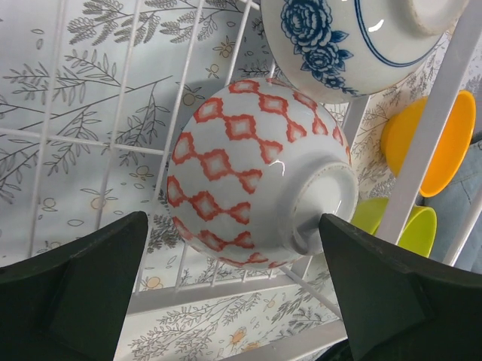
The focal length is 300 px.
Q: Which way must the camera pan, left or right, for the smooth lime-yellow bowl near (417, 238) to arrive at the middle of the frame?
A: right
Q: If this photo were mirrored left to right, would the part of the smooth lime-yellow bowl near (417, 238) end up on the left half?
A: yes
